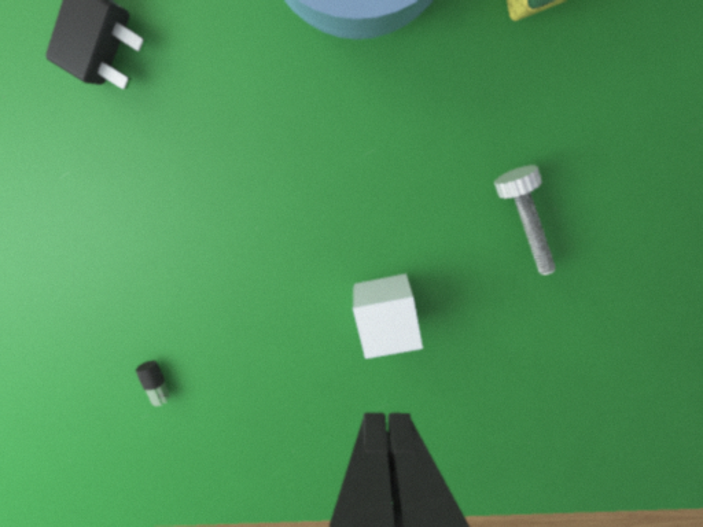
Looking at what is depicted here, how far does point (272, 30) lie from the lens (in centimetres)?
21.2

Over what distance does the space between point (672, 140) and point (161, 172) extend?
306mm

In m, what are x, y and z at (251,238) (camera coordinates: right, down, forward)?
(-0.065, -0.017, 0.254)

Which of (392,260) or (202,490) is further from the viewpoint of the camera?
(202,490)

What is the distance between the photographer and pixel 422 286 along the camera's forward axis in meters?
0.264

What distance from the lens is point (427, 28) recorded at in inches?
8.26

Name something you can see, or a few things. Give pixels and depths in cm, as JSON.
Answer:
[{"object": "plug", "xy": [153, 382], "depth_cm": 28.1}, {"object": "charger", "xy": [91, 40], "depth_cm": 19.9}, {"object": "bolt", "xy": [519, 190], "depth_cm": 21.7}, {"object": "block", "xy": [386, 316], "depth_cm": 23.2}]

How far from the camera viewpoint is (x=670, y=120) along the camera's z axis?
22.4 centimetres

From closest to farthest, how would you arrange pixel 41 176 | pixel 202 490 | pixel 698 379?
1. pixel 41 176
2. pixel 698 379
3. pixel 202 490

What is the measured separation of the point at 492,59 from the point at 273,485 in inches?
13.96

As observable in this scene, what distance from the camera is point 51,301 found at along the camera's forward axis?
0.273m

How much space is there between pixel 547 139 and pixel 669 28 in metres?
0.079

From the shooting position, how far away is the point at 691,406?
295 millimetres

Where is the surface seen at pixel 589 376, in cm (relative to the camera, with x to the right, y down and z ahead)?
(17.6, 8.4, 28.7)

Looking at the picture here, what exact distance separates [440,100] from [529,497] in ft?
1.077

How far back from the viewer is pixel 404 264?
0.847ft

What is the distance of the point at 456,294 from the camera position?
0.265 meters

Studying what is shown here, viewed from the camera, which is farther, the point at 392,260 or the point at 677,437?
the point at 677,437
